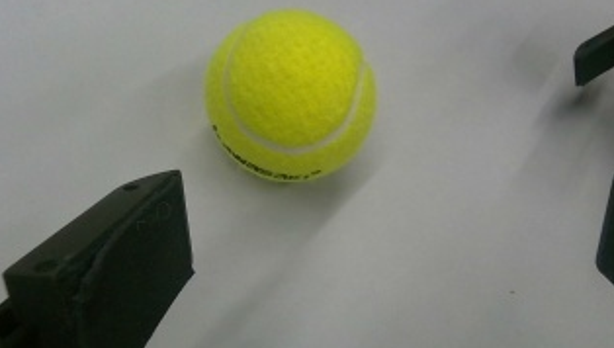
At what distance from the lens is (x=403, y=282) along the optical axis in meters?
0.181

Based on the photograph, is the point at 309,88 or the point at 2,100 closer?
the point at 309,88

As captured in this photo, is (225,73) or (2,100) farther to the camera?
(2,100)

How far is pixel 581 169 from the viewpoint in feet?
0.781

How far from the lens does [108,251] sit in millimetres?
69

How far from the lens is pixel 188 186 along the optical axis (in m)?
0.182

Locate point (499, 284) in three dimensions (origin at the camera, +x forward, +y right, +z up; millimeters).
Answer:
(189, 90, -52)

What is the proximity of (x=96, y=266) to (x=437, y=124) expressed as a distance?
0.198m

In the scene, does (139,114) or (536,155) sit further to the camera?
(536,155)

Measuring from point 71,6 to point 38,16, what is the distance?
1.5cm

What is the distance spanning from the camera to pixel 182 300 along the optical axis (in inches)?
6.30

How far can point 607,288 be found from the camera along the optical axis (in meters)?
0.201

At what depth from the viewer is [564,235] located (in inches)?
8.33

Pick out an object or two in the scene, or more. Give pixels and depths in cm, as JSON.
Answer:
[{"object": "tennis ball", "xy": [290, 94], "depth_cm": 14.0}]

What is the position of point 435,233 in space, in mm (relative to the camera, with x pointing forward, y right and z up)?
(196, 61, -28)

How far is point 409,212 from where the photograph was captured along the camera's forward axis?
0.198 m

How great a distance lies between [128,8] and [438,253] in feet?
0.634
